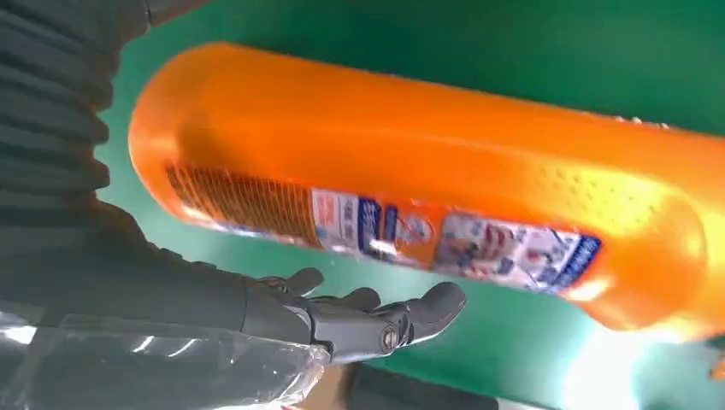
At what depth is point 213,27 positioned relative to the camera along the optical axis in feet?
0.58

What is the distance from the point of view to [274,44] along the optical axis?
177mm

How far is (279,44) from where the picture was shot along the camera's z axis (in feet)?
0.58

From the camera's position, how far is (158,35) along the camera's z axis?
190 mm

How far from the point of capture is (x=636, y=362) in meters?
0.35

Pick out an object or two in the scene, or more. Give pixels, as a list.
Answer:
- bottle [428, 171]

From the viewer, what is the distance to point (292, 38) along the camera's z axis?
17.2cm

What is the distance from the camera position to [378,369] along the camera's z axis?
2.356ft

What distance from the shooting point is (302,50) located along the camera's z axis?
6.93 inches
